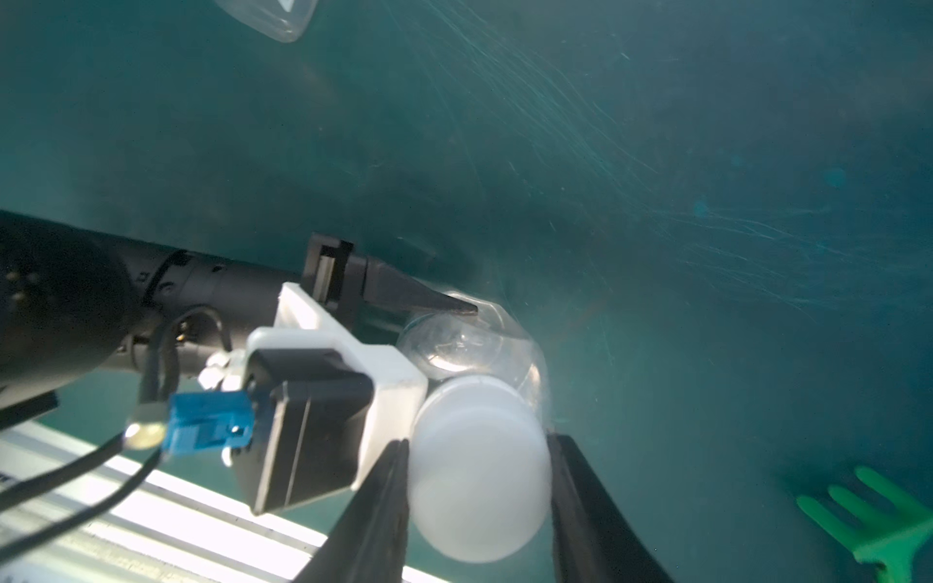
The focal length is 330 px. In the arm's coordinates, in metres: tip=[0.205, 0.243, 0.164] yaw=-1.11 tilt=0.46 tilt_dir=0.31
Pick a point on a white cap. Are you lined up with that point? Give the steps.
White cap: pixel (477, 470)
Going straight down, the gripper lands at: (469, 460)
Error right in the picture ≈ 0.002 m
Error up in the picture ≈ 0.004 m
Picture right, in the arm's axes = (cos(yaw), sin(yaw)) = (cos(-1.11), sin(-1.11)) = (0.445, -0.896)
Picture up, in the arm's axes = (-sin(yaw), cos(yaw)) = (0.896, 0.445)
Move = error right × picture right + error up × picture up = 0.002 × (0.445, -0.896) + 0.004 × (0.896, 0.445) = (0.004, 0.000) m
New position = tip + move = (0.205, 0.243) + (0.004, 0.000) = (0.209, 0.243) m
Length of the move = √(0.004² + 0.000²) = 0.004 m
Lined up (within 0.02 m)? 0.004 < 0.02, so yes
